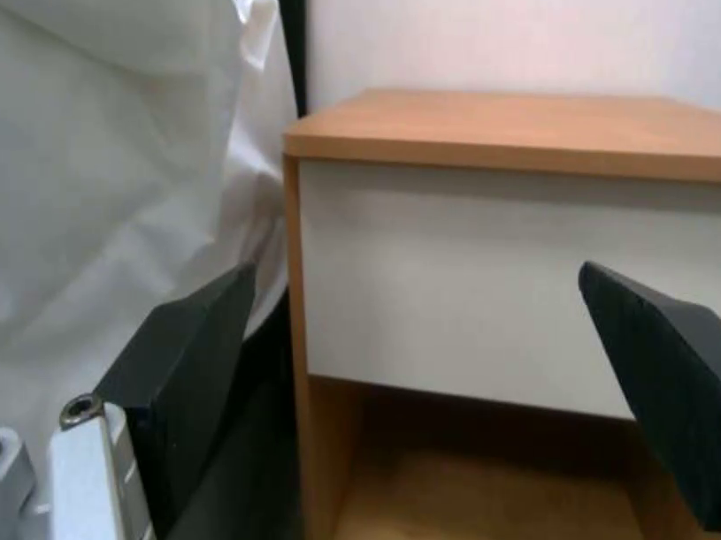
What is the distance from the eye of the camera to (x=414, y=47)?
0.601 m

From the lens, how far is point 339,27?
0.617 metres

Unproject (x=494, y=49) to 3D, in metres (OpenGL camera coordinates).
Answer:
(0.183, 0.224, -0.577)

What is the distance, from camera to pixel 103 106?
179 millimetres

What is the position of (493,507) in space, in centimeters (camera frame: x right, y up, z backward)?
(17.1, -22.9, -54.9)

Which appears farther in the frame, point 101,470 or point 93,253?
point 93,253

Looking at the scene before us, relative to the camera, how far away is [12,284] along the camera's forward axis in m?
0.156

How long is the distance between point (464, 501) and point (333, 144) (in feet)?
1.362

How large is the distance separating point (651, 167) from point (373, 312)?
20.8 centimetres

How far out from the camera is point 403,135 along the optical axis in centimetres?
30.6

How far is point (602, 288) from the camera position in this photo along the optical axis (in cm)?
11.7

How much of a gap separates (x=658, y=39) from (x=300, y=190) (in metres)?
0.493

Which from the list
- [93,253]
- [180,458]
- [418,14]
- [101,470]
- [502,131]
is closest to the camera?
[101,470]

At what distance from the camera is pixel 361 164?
0.321 metres

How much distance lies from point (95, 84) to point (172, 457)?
142 mm

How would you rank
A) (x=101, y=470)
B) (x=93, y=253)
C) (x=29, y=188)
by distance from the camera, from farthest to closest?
(x=93, y=253) > (x=29, y=188) > (x=101, y=470)

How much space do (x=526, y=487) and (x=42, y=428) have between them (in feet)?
1.825

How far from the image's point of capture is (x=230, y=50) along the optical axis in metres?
0.183

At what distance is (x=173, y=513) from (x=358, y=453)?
1.843 feet

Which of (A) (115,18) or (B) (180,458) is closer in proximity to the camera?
(B) (180,458)

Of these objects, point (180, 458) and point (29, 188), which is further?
point (29, 188)

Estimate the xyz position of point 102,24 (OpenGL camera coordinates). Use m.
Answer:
(-0.097, 0.069, -0.165)

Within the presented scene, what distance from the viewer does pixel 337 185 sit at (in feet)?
1.089
